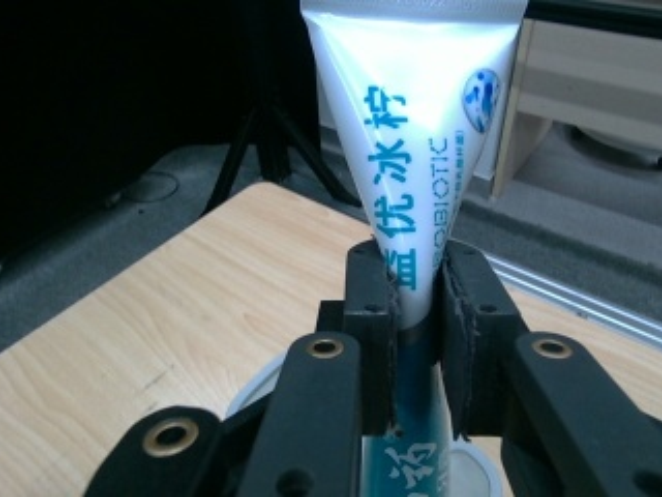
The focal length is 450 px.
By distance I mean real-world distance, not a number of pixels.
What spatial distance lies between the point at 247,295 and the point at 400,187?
1.362ft

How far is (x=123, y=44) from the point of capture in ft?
4.580

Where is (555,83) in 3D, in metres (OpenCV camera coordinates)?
(0.625, -0.458, 1.193)

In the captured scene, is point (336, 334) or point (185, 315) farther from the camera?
point (185, 315)

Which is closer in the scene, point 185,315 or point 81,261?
point 185,315

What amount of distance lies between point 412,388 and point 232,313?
1.282 feet

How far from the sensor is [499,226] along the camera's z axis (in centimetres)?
139.1

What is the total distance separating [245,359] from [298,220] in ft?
0.654

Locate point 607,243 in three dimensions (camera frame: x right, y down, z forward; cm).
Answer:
(84.0, -1.6, 129.1)

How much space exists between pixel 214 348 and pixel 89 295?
0.166 metres

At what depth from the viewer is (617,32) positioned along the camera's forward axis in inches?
30.46

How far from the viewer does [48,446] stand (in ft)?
1.252

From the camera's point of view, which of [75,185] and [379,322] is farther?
[75,185]

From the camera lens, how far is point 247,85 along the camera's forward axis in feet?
4.598

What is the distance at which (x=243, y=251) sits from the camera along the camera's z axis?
532mm

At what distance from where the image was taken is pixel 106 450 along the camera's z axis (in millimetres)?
373

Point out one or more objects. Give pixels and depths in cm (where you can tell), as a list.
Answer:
- desk (143, 301): 49.0 cm
- white cup (257, 390)
- white tube (410, 135): 8.1 cm

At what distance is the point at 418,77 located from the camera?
0.078 meters
